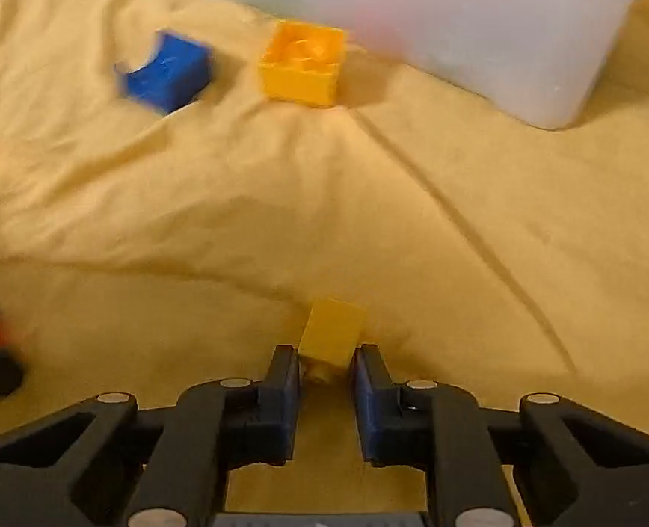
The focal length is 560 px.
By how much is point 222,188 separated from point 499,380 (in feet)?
0.41

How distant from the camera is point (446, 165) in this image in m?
0.23

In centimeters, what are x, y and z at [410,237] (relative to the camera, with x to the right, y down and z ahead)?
(3.2, -1.0, 20.4)

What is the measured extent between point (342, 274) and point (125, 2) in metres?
0.21

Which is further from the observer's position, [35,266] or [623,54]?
[623,54]

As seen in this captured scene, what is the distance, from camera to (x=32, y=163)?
0.21 metres

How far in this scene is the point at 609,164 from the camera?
23.4 centimetres

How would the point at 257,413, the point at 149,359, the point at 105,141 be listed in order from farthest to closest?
the point at 105,141 → the point at 149,359 → the point at 257,413

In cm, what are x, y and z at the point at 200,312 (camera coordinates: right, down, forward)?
(-4.2, 1.6, 18.4)

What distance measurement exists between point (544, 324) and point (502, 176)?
7.1 cm

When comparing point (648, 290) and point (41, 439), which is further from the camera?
point (648, 290)

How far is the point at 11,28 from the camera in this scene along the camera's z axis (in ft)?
0.87

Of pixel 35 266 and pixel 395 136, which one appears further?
pixel 395 136

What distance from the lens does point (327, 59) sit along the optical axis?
0.23 meters

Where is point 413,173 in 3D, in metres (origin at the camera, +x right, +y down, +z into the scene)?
(0.036, -0.036, 0.218)

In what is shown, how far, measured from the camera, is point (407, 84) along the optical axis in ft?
0.83

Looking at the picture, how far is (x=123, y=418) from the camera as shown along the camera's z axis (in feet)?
0.27

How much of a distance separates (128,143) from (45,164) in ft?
0.13

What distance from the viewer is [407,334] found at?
18.5cm

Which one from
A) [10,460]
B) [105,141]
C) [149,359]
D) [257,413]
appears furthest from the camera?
[105,141]

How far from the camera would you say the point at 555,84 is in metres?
0.22

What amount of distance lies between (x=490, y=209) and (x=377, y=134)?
5.7 cm

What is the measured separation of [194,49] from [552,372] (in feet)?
0.65
